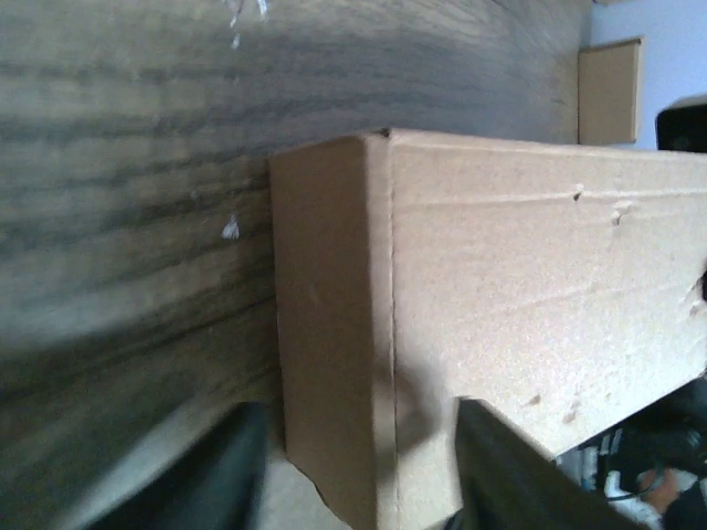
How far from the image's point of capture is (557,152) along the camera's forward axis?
0.368 ft

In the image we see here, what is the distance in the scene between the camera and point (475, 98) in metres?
0.25

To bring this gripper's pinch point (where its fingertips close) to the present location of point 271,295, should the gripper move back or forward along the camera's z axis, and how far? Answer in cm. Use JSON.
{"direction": "forward", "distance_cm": 3.0}

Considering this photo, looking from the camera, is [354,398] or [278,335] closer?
[354,398]

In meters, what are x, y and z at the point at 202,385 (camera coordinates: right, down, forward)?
(-0.039, 0.029, 0.108)

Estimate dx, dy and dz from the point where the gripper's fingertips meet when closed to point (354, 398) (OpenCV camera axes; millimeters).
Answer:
(-1, -6, 0)

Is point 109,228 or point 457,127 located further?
point 457,127

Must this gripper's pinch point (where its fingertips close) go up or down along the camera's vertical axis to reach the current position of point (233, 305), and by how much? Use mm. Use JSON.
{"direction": "up", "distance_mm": 25}

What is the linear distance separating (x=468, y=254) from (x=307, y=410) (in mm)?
60

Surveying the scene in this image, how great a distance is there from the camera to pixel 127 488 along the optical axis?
3.67 inches

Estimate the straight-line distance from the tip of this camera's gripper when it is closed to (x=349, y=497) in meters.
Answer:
0.02

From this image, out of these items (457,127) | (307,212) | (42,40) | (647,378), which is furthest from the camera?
(457,127)

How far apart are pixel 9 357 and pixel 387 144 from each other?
0.252 ft

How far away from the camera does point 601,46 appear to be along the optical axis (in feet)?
1.64

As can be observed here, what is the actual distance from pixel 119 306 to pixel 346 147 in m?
0.06

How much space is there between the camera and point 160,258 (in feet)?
0.32

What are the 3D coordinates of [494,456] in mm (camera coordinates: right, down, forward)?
(22, 30, 69)

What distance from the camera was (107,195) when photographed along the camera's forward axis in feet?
0.28

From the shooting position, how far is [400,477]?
0.315ft

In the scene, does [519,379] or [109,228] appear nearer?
[109,228]

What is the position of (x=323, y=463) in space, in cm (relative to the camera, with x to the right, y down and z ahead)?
(-0.9, 5.1, 11.3)

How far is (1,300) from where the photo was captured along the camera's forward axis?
0.238 feet

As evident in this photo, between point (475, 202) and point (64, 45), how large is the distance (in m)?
0.09

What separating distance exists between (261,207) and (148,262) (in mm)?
36

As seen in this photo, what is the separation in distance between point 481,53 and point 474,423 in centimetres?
23.2

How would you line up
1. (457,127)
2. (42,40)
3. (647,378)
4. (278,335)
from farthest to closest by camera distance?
(457,127)
(647,378)
(278,335)
(42,40)

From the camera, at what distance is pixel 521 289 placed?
0.369 ft
